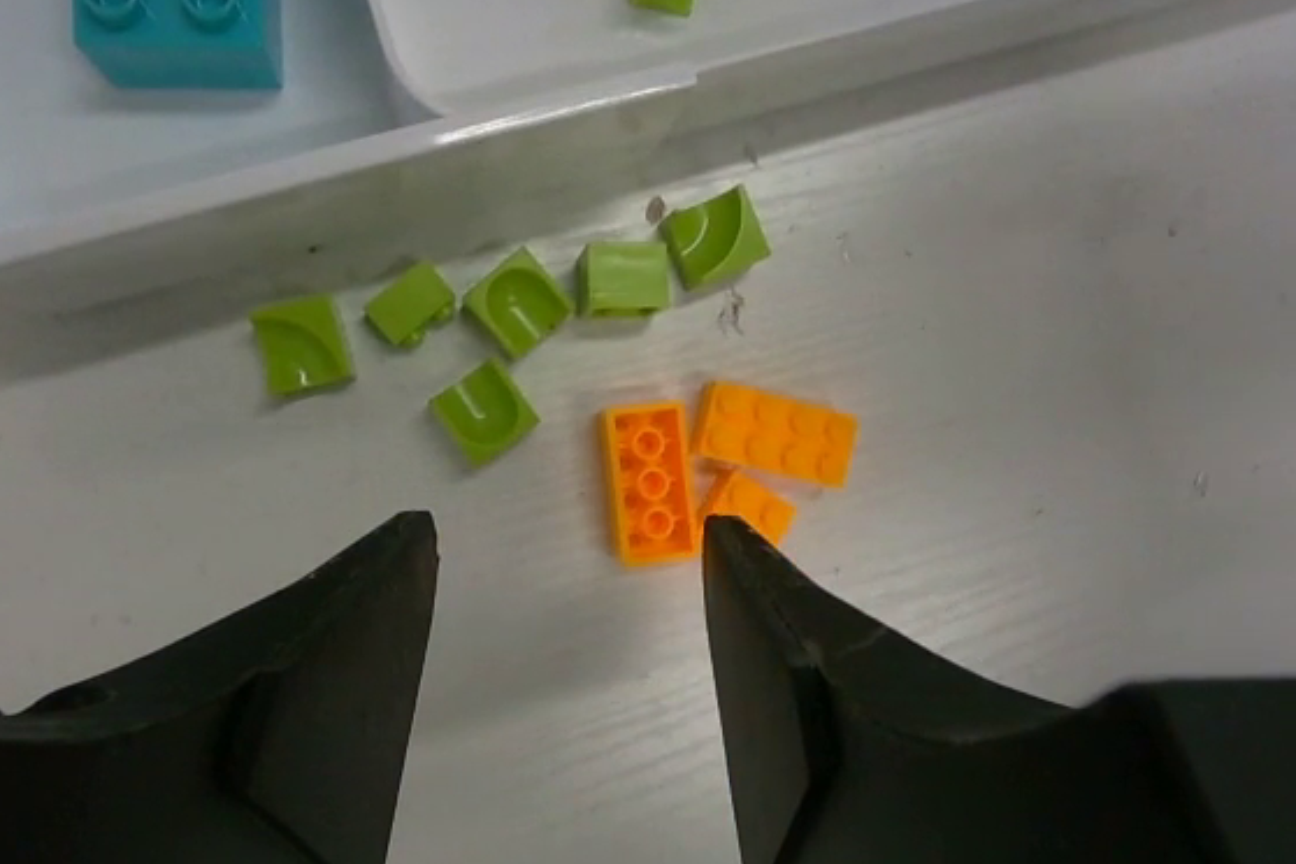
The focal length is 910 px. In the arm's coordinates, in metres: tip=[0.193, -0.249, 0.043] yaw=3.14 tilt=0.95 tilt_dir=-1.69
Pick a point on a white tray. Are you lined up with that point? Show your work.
White tray: pixel (500, 5)
Going straight down, the gripper lands at: (558, 523)
Offset right in the image: about -0.012 m
Offset up in the image: about 0.105 m
Image right, in the arm's axes = (cos(yaw), sin(yaw)) = (cos(3.14), sin(3.14)) = (-1.000, 0.002)
Image up, in the arm's axes = (-sin(yaw), cos(yaw)) = (-0.002, -1.000)
Move = offset right * image right + offset up * image up = -0.012 * (-1.000, 0.002) + 0.105 * (-0.002, -1.000) = (0.012, -0.105) m
Goal = tip + move = (0.193, -0.249) + (0.012, -0.105) = (0.205, -0.354) m
Distance to move = sqrt(0.012^2 + (-0.105)^2) = 0.106 m
Lined up (within 0.02 m)? 0.106 >= 0.02, so no
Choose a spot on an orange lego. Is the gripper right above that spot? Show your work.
Orange lego: pixel (753, 428)
Going straight down, the gripper lands at: (558, 523)
Offset right in the image: about 0.039 m
Offset up in the image: about 0.019 m
Image right, in the arm's axes = (cos(yaw), sin(yaw)) = (cos(3.14), sin(3.14)) = (-1.000, 0.002)
Image up, in the arm's axes = (-sin(yaw), cos(yaw)) = (-0.002, -1.000)
Move = offset right * image right + offset up * image up = 0.039 * (-1.000, 0.002) + 0.019 * (-0.002, -1.000) = (-0.039, -0.019) m
Goal = tip + move = (0.193, -0.249) + (-0.039, -0.019) = (0.154, -0.268) m
Distance to move = sqrt((-0.039)^2 + (-0.019)^2) = 0.043 m
Lined up (within 0.02 m)? 0.043 >= 0.02, so no
